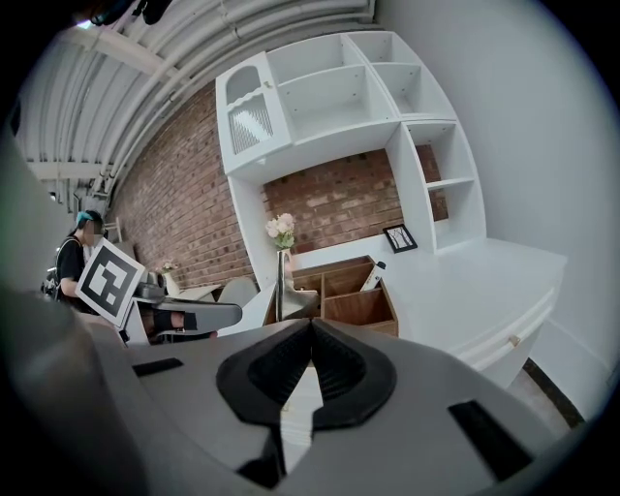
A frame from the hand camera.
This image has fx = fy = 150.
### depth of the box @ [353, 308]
8.5 inches.

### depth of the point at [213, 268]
39.9 inches.

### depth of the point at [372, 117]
21.4 inches.

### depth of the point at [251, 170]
22.1 inches.

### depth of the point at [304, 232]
33.0 inches.

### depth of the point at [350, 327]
3.5 inches.

